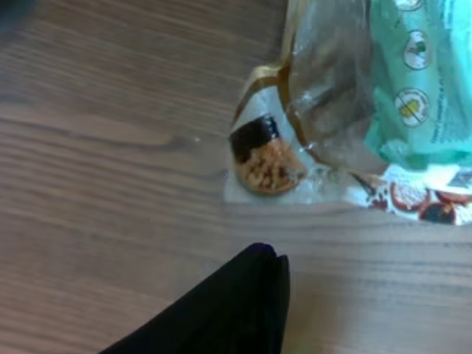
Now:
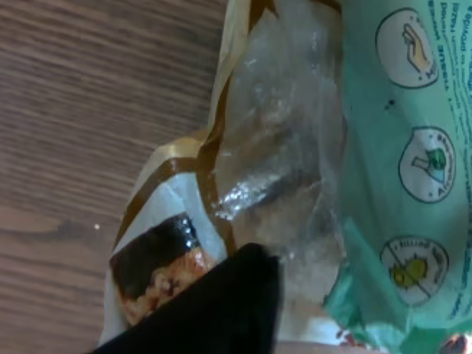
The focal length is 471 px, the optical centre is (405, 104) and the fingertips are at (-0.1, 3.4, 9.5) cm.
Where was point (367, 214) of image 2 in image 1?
[386, 82]
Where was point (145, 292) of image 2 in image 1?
[246, 161]
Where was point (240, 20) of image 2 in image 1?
out of view
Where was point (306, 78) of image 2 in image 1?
[346, 22]
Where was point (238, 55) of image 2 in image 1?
[302, 11]
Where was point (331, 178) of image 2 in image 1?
[363, 80]
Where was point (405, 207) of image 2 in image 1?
[406, 73]
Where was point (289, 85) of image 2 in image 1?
[334, 29]
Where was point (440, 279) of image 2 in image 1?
[426, 113]
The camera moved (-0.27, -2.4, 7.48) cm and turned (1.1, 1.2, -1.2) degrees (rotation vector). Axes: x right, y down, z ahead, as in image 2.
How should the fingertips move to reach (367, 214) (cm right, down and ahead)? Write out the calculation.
Match in image 1: (386, 82)
Lens distortion: small
Without the rotation = (386, 82) rotated by (-1.1, -1.2, 1.2) degrees = (376, 91)
Disparity in y = 91 - 214 = -123 px
Pixels from centre = 91 - 104 = -13 px
Depth = (focal length * move down - pixels from centre * move ahead) / disparity = (471 * (-2.4) - (-13) * 7.48) / (-123) = (-1130.4 - (-97.24)) / (-123) = -1033.16 / (-123) = 8.4 cm
Right of the camera = (x - centre x) * depth / focal length = (367 - 405) * 8.4 / 471 = -0.7 cm
Down from the camera = (y - centre y) * depth / focal length = (214 - 104) * 8.4 / 471 = 2.0 cm
From the fingertips = (right, down, depth) - fingertips = (-0.7, 2.0, 8.4) - (-0.1, 3.4, 9.5) = (-0.6, -1.4, -1.1) cm
Would the fingertips close on that exact spot? maybe
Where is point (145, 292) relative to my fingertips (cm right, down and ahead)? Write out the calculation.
Match in image 1: (246, 161)
Lens distortion: small
Without the rotation = (246, 161) rotated by (-1.1, -1.2, 1.2) degrees = (233, 167)
Disparity in y = 167 - 292 = -125 px
Pixels from centre = 167 - 104 = 63 px
Depth = (focal length * move down - pixels from centre * move ahead) / disparity = (471 * (-2.4) - 63 * 7.48) / (-125) = (-1130.4 - 471.24) / (-125) = -1601.64 / (-125) = 12.8 cm
Right of the camera ≈ -7.2 cm
Down from the camera ≈ 5.2 cm
From the fingertips = (right, down, depth) - fingertips = (-7.2, 5.2, 12.8) - (-0.1, 3.4, 9.5) = (-7.1, 1.8, 3.3) cm
Would the fingertips close on that exact spot? no
